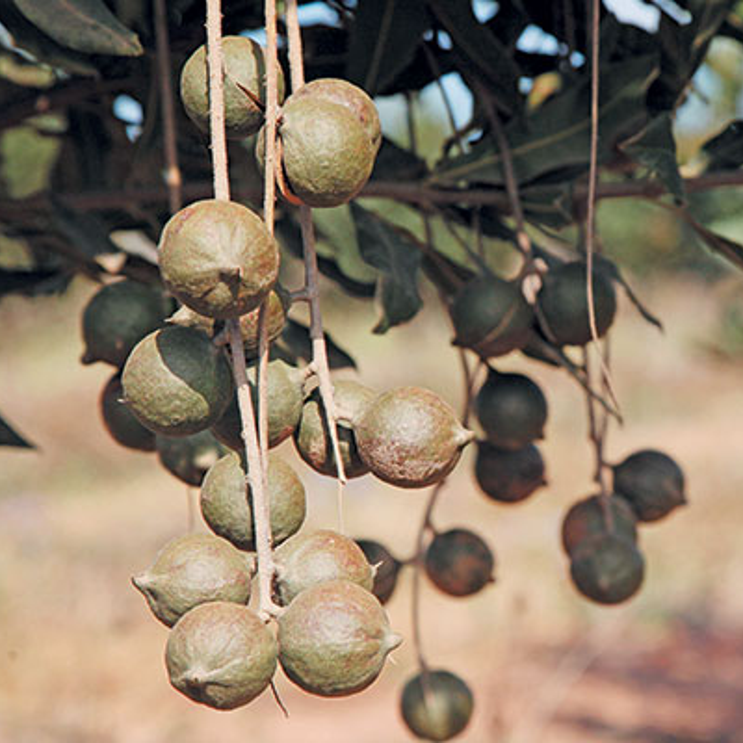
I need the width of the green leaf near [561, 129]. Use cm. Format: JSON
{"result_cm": 2.8}
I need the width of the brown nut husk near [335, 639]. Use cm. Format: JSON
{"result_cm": 3.1}
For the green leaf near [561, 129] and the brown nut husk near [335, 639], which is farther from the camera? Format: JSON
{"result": "green leaf"}
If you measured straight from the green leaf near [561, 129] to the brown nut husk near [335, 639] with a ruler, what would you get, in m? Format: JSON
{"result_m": 0.263}
